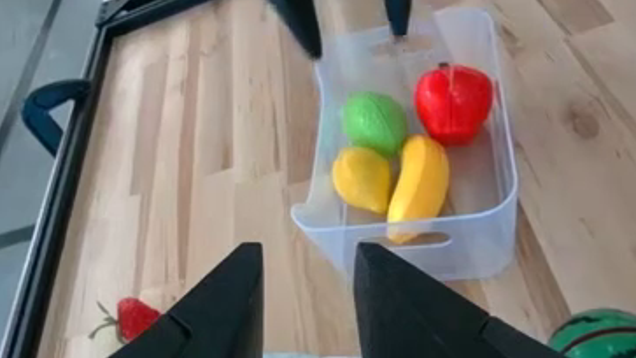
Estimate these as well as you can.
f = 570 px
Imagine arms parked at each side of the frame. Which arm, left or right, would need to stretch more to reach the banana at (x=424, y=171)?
left
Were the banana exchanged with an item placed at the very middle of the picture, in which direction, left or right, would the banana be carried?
left
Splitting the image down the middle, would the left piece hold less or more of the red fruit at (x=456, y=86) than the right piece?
less
